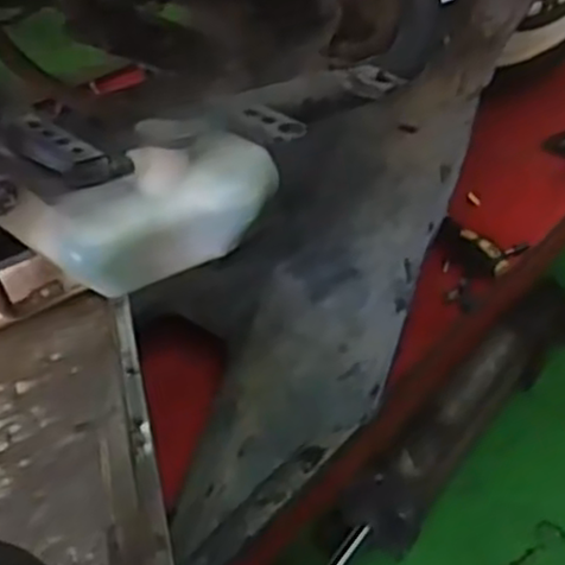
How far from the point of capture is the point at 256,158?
46.6 cm

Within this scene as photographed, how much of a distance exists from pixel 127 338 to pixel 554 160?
0.546 meters

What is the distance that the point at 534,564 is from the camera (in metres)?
1.041

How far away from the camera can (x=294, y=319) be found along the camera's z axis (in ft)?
2.213

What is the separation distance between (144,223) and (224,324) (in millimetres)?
278

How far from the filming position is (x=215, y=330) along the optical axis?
69.4 cm

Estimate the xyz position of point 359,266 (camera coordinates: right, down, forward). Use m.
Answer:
(0.063, -0.013, 0.693)

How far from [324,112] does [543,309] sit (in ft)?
2.656

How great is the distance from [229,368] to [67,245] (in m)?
0.274

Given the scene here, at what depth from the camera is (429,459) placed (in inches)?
40.40

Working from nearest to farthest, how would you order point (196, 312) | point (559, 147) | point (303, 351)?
point (303, 351) < point (196, 312) < point (559, 147)

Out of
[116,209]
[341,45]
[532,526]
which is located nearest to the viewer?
[116,209]

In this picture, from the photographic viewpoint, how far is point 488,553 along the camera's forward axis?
104.9cm

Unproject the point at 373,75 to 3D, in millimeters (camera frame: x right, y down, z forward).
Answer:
(63, -143, 573)

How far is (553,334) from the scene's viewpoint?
127.0 centimetres

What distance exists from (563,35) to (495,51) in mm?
286

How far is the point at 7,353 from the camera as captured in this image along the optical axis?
0.667 meters

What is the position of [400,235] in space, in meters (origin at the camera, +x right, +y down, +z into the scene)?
(0.098, -0.039, 0.695)

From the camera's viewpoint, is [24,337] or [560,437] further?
[560,437]

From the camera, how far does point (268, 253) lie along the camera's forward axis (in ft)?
2.416

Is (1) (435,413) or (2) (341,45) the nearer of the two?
(2) (341,45)

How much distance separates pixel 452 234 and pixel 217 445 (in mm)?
319

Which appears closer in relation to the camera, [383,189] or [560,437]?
[383,189]
